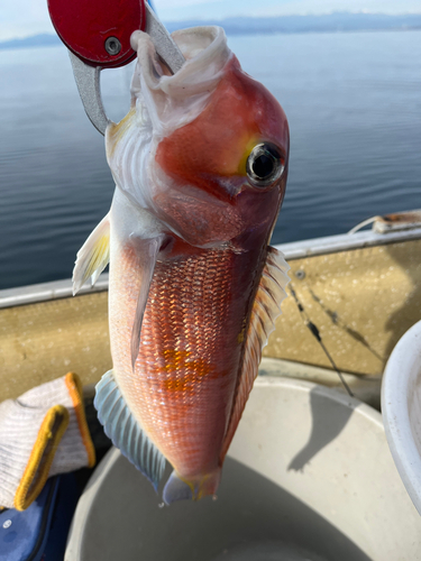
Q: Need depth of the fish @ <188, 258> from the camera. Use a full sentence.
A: In camera coordinates, the fish @ <188, 258> has a depth of 258 millimetres.
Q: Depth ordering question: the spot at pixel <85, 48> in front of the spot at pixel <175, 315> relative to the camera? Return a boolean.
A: true
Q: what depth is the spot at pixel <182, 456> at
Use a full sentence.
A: In camera coordinates, the spot at pixel <182, 456> has a depth of 336 millimetres.
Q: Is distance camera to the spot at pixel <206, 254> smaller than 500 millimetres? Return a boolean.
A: true
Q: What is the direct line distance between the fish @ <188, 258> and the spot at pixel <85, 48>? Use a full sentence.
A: Taking depth into account, the fish @ <188, 258> and the spot at pixel <85, 48> are 108 millimetres apart.
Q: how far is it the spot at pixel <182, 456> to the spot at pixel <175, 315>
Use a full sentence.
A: The direct distance between the spot at pixel <182, 456> and the spot at pixel <175, 315> works out to 117 millimetres.
